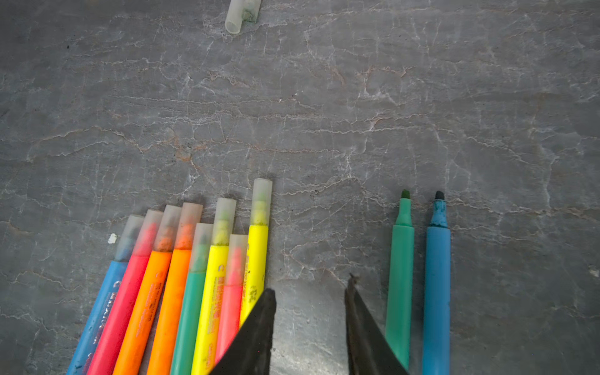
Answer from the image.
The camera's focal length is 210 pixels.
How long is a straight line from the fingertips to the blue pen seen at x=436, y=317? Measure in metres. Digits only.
0.099
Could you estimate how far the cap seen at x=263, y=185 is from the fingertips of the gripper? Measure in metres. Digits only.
0.099
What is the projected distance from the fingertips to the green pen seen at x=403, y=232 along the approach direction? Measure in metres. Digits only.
0.057
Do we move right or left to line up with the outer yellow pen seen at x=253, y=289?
left
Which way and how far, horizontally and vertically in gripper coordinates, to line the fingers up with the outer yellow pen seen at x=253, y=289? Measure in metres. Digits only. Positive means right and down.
[-0.038, 0.049]
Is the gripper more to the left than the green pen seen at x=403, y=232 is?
Yes.
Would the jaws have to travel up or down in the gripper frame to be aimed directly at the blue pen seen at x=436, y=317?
down
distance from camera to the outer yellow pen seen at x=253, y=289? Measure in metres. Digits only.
0.154
